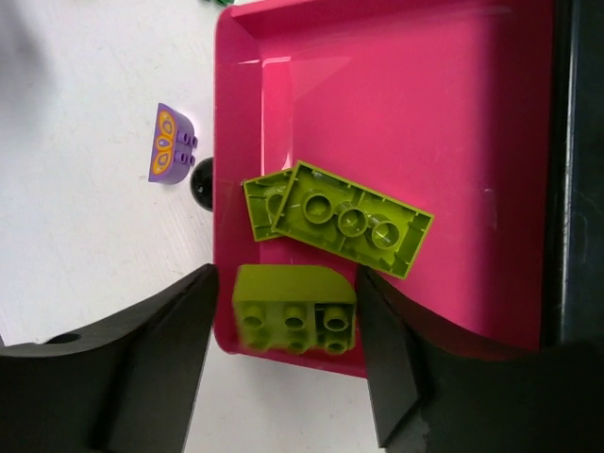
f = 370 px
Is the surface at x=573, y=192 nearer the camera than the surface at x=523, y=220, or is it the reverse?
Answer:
surface at x=573, y=192
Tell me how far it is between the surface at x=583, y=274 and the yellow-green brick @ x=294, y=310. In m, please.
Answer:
0.093
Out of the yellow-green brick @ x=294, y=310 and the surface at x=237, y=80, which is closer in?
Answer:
yellow-green brick @ x=294, y=310
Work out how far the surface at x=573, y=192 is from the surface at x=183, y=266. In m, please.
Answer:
0.291
